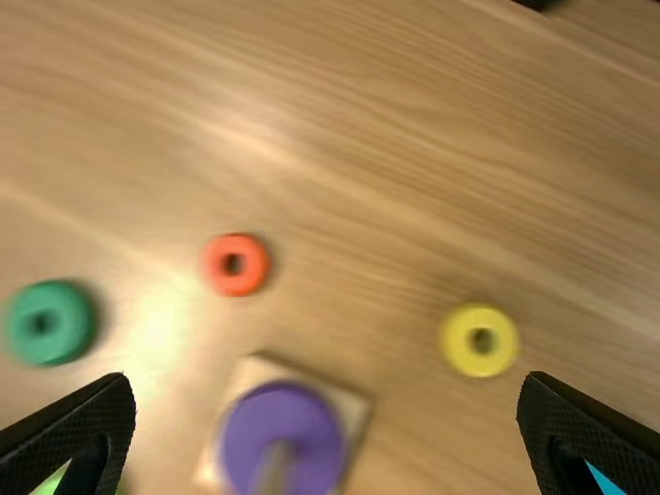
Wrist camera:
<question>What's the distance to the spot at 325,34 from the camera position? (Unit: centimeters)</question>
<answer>30.1 cm</answer>
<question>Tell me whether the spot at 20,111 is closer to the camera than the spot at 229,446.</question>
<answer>no</answer>
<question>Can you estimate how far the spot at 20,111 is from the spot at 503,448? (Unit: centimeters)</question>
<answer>42.5 cm</answer>
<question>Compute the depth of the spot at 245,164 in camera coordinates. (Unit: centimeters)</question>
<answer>29.1 cm</answer>
